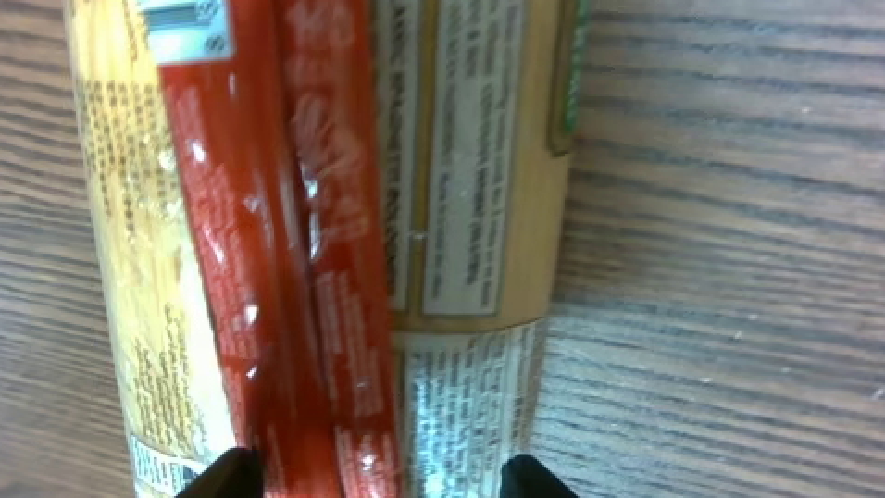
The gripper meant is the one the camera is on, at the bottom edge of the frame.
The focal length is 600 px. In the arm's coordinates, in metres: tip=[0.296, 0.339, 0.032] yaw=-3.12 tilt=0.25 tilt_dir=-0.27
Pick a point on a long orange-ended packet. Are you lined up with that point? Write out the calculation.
Long orange-ended packet: at (339, 71)
Going straight down, the gripper lands at: (380, 482)
Error right in the picture ~ -0.005 m
Error up in the picture ~ 0.062 m
Picture right, in the arm's axes = (cos(yaw), sin(yaw)) = (cos(-3.12), sin(-3.12)) = (-1.000, -0.022)
Picture up, in the arm's axes = (-sin(yaw), cos(yaw)) = (0.022, -1.000)
Move = error right * picture right + error up * picture up = -0.005 * (-1.000, -0.022) + 0.062 * (0.022, -1.000) = (0.006, -0.062) m
New position = tip + move = (0.296, 0.339) + (0.006, -0.062) = (0.302, 0.277) m
Distance to move = sqrt(0.006**2 + (-0.062)**2) = 0.062 m
Lined up (within 0.02 m)? 0.062 >= 0.02, so no
